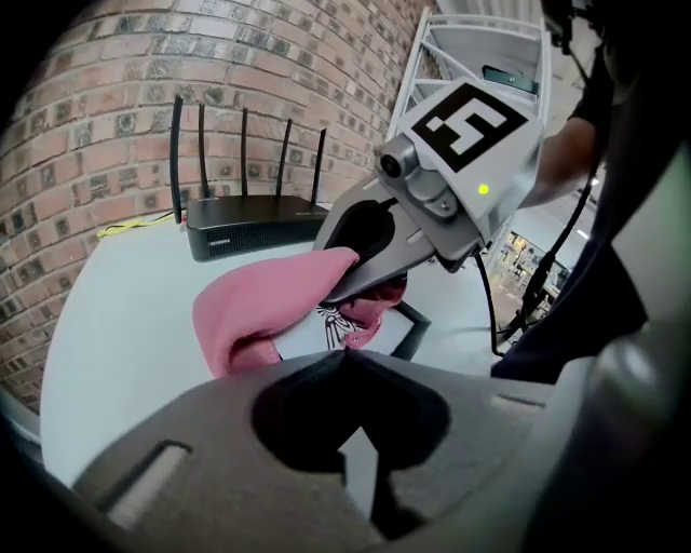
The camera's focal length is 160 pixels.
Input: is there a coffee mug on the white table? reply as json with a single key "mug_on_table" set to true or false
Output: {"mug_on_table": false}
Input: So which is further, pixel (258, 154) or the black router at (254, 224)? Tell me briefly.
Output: Pixel (258, 154) sits farther back.
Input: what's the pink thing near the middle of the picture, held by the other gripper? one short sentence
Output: it's a piece of pink cloth.
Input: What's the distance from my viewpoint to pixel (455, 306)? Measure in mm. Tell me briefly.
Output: 223 millimeters from the camera.
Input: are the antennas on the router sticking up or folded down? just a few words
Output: sticking up
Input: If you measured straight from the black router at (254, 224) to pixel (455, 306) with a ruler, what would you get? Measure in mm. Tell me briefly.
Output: It comes to 312 millimeters.
